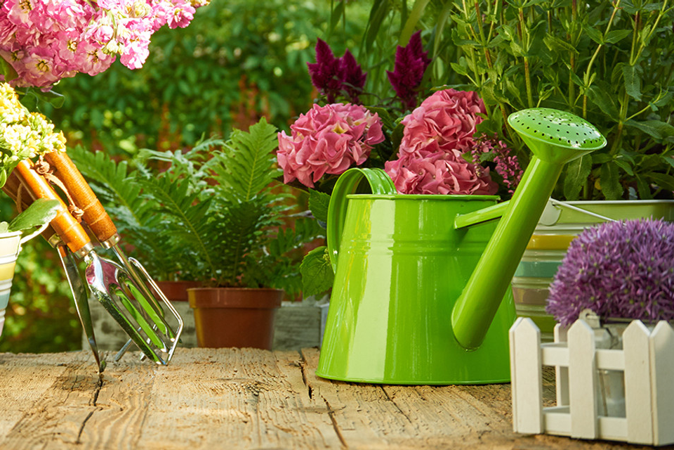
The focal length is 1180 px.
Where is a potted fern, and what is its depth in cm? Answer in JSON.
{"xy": [213, 228], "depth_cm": 168.3}
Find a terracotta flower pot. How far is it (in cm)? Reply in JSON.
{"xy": [235, 316], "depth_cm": 158.6}
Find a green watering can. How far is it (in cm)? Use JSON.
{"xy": [435, 267], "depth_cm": 117.4}
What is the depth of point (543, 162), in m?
1.05
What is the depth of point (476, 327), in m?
1.14
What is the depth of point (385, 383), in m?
1.16
